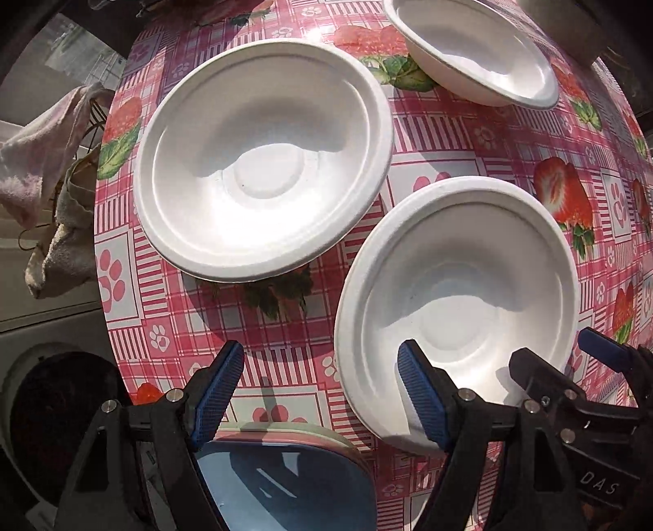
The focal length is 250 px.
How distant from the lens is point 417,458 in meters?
0.14

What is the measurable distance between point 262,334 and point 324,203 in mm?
83

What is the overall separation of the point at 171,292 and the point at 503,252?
206 mm

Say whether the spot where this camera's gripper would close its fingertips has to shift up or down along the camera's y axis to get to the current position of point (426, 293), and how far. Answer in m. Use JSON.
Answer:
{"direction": "up", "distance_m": 0.026}

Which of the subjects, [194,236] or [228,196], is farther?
[228,196]

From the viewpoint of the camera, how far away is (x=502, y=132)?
12.0 centimetres

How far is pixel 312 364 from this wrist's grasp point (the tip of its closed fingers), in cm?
2.1

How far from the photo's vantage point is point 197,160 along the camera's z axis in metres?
0.13

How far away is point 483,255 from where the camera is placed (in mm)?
121

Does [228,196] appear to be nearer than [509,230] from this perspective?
No

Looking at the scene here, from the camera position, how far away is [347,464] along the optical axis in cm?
11.0

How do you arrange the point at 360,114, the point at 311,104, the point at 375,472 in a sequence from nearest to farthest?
the point at 360,114 → the point at 311,104 → the point at 375,472

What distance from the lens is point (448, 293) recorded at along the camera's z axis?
13.1cm

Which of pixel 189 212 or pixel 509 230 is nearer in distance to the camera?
pixel 509 230

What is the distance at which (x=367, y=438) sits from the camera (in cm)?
14.3

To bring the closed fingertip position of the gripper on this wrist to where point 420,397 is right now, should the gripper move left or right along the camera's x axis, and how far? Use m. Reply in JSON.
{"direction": "right", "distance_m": 0.038}

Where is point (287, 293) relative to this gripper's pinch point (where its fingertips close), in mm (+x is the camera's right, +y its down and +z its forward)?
(-19, -26, 11)

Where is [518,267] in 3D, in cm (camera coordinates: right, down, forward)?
(11.1, -0.6, 10.9)

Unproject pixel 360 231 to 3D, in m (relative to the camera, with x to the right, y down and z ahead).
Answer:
(0.022, -0.025, 0.135)

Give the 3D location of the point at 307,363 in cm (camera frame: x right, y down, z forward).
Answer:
(-0.8, 5.0, 14.3)

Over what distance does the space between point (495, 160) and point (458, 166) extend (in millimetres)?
32

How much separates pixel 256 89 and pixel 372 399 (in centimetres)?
17.7

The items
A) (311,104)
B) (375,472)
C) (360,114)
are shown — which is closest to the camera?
(360,114)

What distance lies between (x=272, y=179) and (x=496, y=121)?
163 mm

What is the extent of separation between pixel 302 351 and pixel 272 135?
0.13 meters

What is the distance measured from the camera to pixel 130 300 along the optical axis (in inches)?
5.81

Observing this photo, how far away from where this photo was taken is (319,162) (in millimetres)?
133
